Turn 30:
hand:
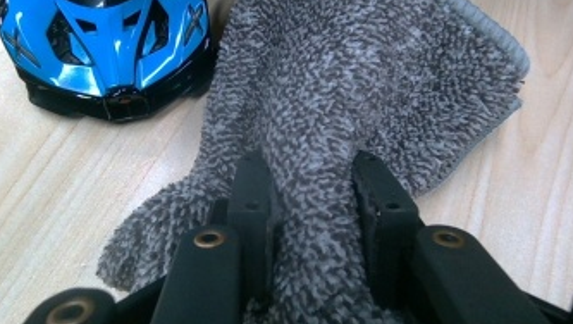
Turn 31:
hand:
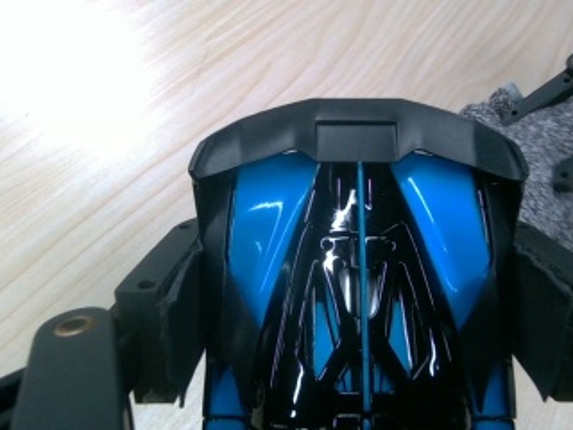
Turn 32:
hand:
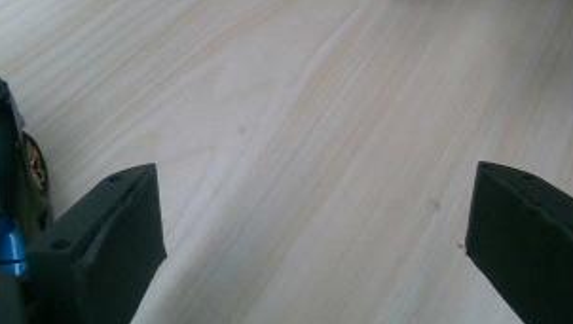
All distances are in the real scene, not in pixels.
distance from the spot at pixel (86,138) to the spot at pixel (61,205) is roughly 2.7 centimetres
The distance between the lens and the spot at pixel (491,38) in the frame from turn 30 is 10.7 centimetres.
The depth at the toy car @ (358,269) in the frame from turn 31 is 7.5 centimetres.
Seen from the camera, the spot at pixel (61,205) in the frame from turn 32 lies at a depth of 14.4 centimetres.
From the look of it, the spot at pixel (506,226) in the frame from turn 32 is 8.1 centimetres from the camera.
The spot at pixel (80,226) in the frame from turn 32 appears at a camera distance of 6.7 centimetres.
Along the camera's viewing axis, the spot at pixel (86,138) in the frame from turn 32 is 15.6 centimetres out.
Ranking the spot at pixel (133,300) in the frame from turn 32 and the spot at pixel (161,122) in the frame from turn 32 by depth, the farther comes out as the spot at pixel (161,122) in the frame from turn 32.
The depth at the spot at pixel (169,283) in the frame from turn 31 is 6.9 centimetres.
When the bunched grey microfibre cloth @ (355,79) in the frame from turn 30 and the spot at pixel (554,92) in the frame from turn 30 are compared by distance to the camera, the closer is the bunched grey microfibre cloth @ (355,79) in the frame from turn 30.
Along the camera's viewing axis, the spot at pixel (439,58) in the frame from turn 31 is 25.8 centimetres out.
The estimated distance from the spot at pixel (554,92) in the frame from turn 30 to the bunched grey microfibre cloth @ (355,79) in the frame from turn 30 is 11.5 centimetres.
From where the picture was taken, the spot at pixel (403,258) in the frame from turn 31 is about 7.4 centimetres away.
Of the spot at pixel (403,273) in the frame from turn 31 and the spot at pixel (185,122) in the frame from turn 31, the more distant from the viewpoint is the spot at pixel (185,122) in the frame from turn 31.
